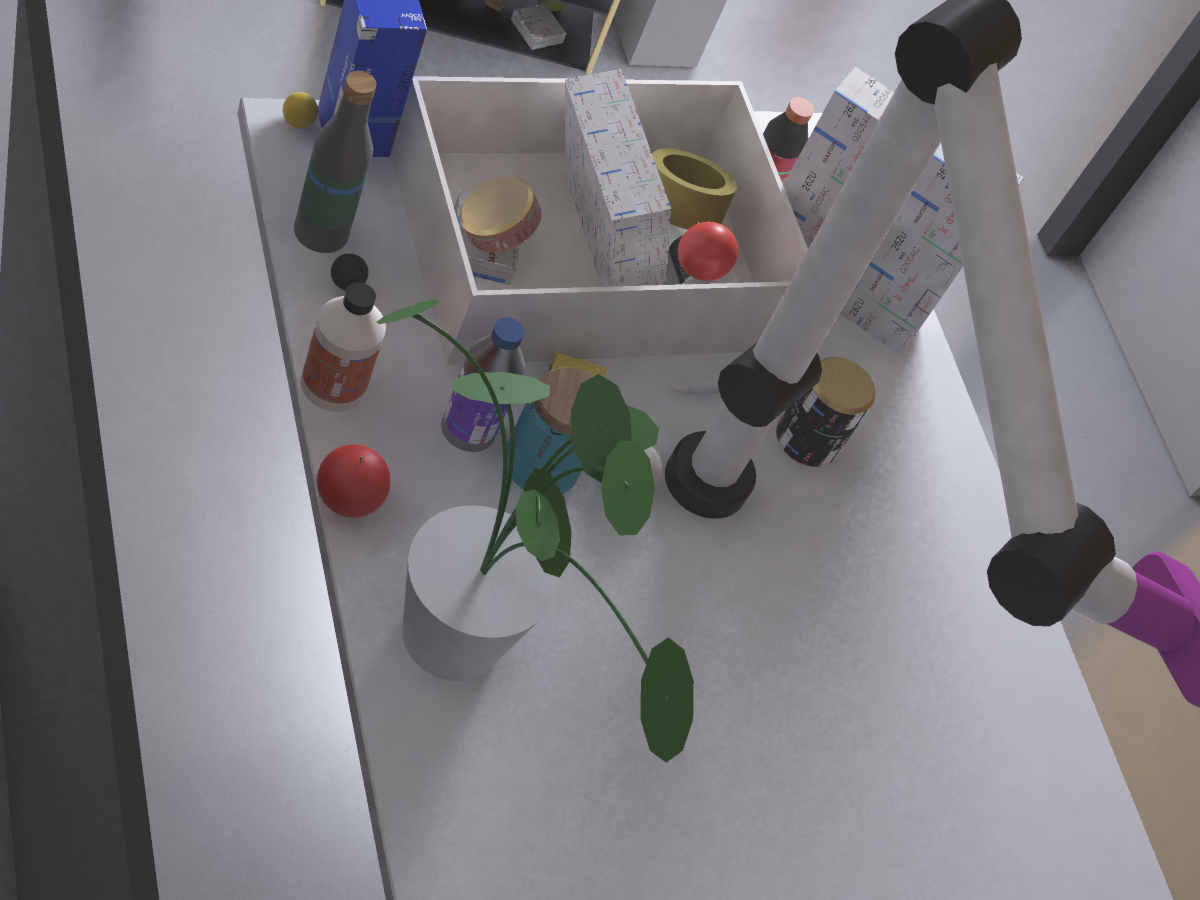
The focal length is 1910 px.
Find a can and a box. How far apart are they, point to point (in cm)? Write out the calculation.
Can: pixel (826, 413), depth ≈ 201.2 cm
Box: pixel (380, 53), depth ≈ 202.1 cm
Offset in the image plane ≈ 60.4 cm
Depth offset = 202.1 − 201.2 = 0.9 cm
Distance = √(offset in the image plane² + depth offset²) = √(60.4² + 0.9²) = 60.4 cm
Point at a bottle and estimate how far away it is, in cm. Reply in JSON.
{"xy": [480, 417], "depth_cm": 192.0}
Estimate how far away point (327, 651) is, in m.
2.812
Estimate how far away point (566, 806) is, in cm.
177.5
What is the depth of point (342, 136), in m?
1.932
